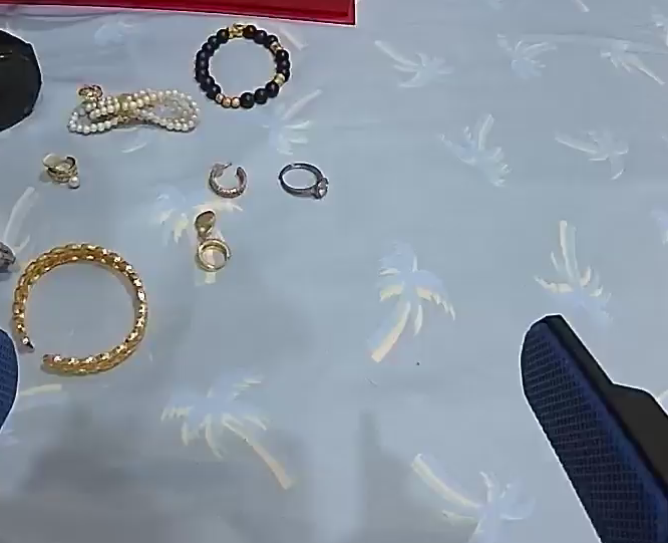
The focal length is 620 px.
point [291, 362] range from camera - 0.25 meters
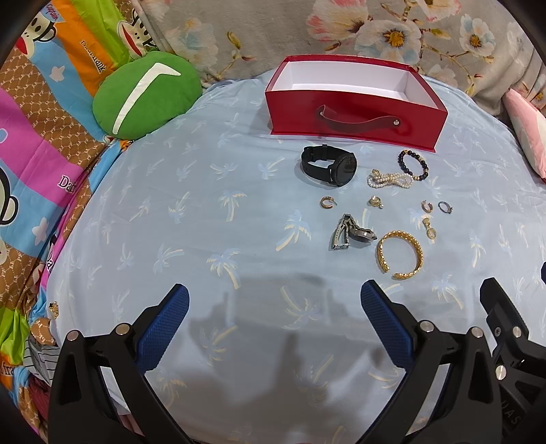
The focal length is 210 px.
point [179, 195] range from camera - 0.32 meters
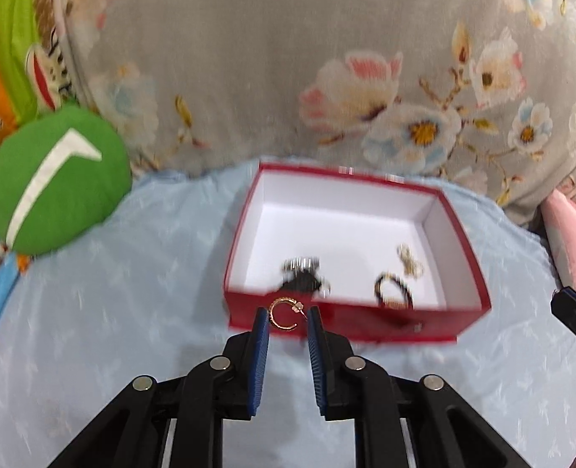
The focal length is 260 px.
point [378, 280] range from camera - 0.37 meters
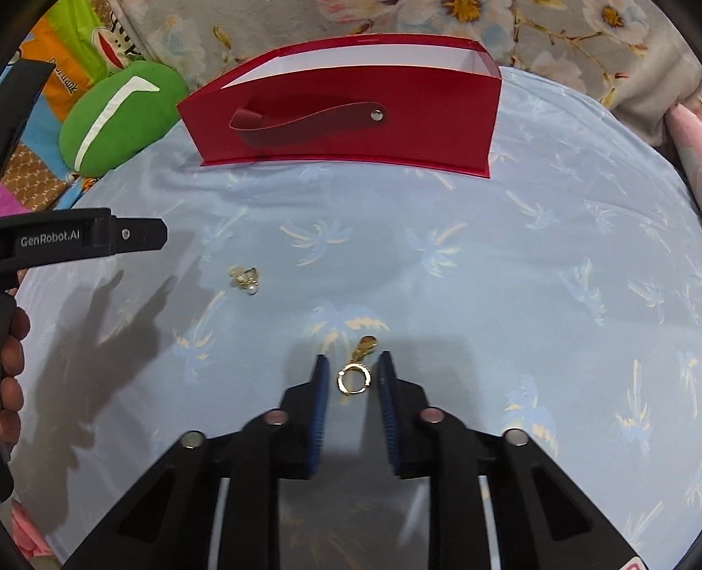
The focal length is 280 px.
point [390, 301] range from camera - 0.15 meters
